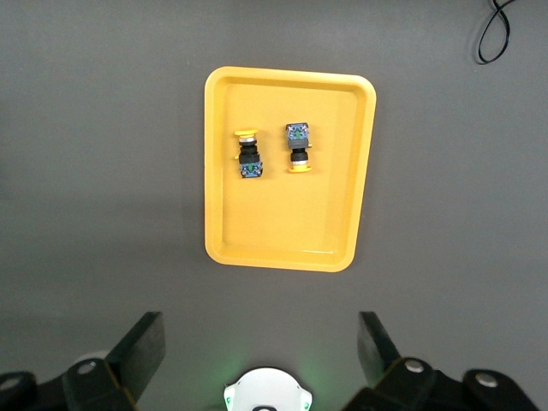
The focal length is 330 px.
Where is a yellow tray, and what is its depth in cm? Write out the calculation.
Location: (282, 218)
Edges: (277, 267), (292, 71)
Size in pixels = √((292 − 277)² + (267 − 71)²) = 197 px
Real size ≈ 33.4 cm
Depth = focal length × real size ÷ size in pixels = 330 × 33.4 ÷ 197 = 55.9 cm
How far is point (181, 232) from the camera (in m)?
0.617
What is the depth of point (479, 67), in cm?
51.4
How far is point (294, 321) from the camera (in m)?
0.664
